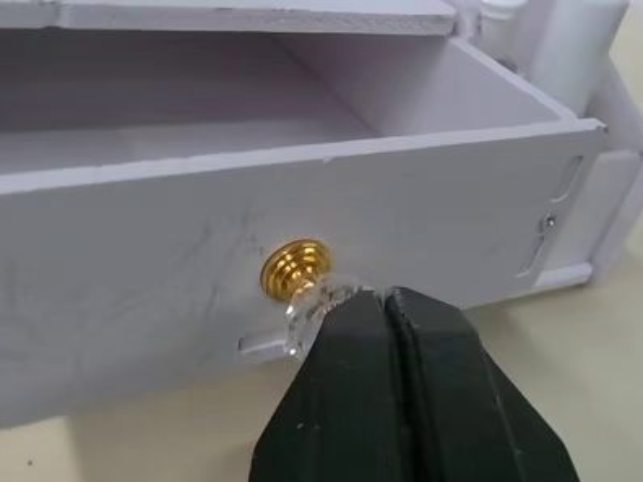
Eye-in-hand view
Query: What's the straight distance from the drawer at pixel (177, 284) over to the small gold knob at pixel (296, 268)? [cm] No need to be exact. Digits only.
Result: 2
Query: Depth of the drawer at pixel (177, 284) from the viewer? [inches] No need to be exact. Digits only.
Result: 4
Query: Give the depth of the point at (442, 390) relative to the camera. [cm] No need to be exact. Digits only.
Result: 7
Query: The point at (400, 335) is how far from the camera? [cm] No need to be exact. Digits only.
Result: 8
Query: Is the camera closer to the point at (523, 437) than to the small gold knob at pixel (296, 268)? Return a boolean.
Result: True
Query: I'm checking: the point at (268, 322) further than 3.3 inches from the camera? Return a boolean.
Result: True
